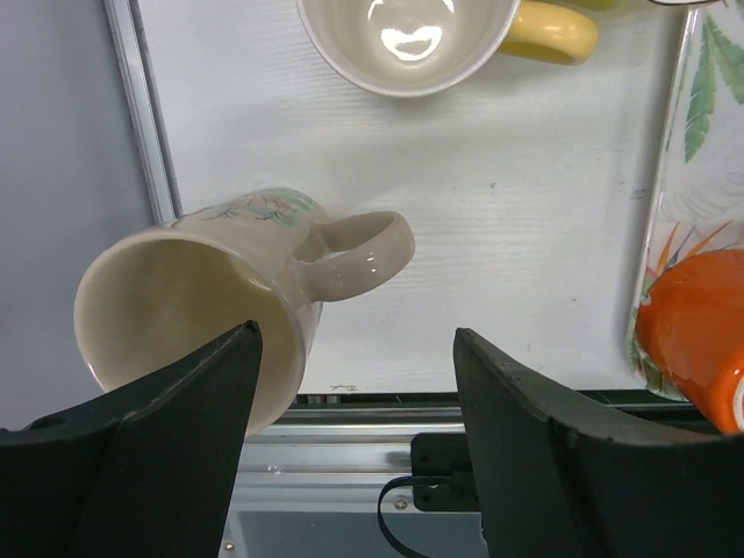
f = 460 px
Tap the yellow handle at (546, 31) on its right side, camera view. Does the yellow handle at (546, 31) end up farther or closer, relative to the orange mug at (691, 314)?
farther

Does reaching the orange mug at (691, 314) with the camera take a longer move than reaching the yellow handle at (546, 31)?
yes

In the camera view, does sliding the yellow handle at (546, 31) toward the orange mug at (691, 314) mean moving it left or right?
right

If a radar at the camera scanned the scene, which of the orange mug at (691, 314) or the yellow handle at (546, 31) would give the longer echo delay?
the orange mug

